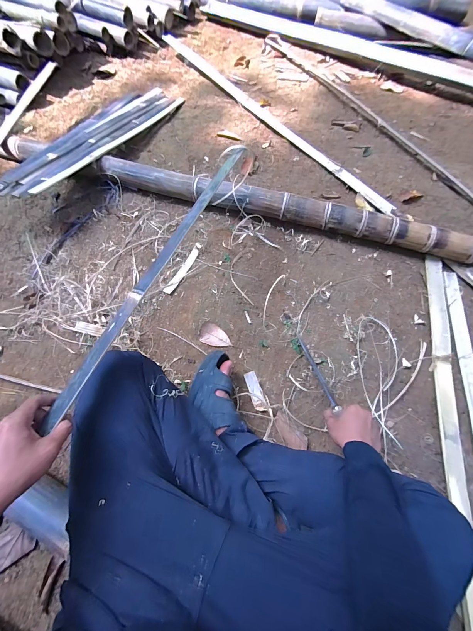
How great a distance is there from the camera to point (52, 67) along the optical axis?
116.1 centimetres

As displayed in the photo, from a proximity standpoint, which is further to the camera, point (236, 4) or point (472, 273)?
point (236, 4)

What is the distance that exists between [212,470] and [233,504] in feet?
0.209

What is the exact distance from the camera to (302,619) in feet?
1.172

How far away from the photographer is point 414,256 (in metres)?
0.842

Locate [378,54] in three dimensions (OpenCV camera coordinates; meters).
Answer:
(0.759, -1.395, 1.467)

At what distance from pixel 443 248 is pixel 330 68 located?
1303 millimetres

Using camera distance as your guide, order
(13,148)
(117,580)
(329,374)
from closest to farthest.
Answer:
(117,580)
(329,374)
(13,148)

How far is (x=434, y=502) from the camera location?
1.428ft

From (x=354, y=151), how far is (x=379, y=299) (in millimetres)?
692

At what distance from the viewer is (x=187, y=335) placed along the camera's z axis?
762 mm

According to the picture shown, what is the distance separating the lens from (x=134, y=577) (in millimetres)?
355

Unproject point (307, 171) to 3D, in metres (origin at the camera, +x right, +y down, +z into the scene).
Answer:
(0.266, -0.539, 1.028)

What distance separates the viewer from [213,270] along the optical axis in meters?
0.845

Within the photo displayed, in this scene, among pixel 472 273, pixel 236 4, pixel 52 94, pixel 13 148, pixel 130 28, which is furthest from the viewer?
pixel 236 4

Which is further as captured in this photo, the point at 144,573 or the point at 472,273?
the point at 472,273

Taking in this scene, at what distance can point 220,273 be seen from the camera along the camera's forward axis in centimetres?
84.0

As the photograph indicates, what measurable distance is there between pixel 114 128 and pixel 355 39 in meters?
1.477

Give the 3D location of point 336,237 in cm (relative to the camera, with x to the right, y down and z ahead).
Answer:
(31.8, -24.7, 87.1)

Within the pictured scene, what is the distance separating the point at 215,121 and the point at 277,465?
1.334 m

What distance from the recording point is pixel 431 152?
1.139m

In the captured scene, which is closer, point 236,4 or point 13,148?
point 13,148

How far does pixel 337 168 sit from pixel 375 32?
4.005 ft
